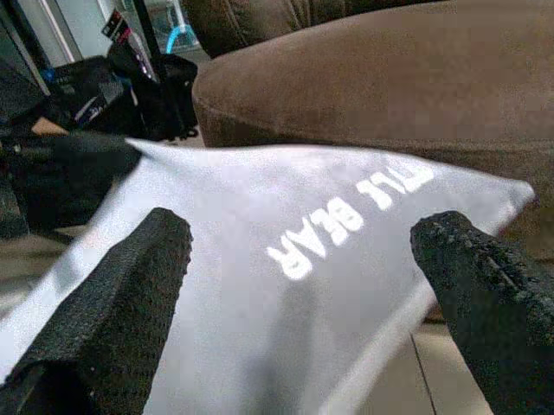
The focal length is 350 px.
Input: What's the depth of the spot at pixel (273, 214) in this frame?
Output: 23.4 centimetres
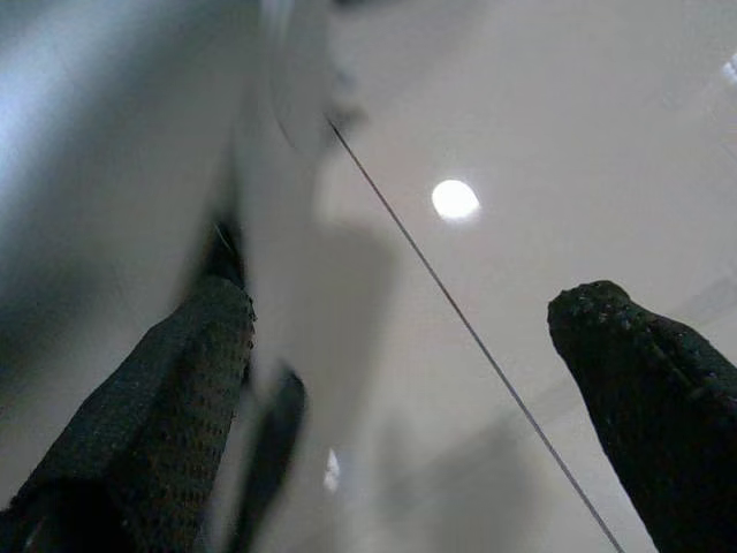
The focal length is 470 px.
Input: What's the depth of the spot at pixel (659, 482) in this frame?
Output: 7.2 centimetres
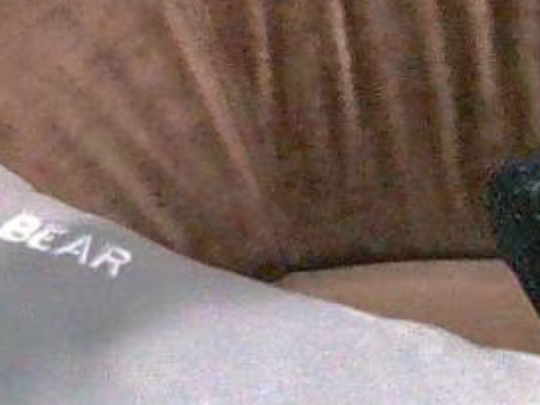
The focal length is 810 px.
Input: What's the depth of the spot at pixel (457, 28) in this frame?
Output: 56.8 centimetres
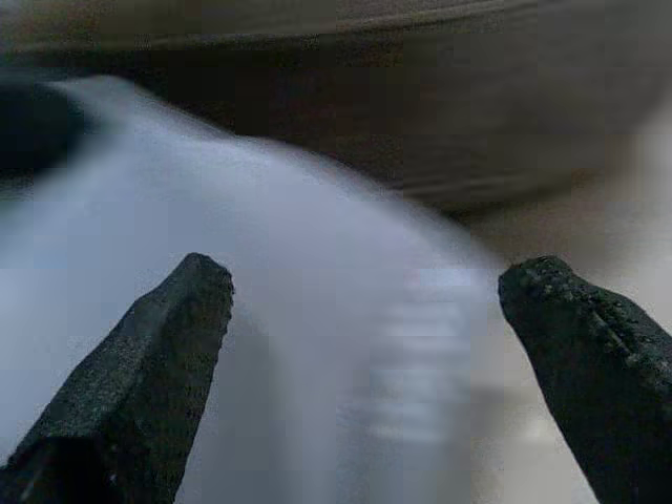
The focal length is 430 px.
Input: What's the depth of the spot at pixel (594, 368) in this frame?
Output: 7.3 centimetres
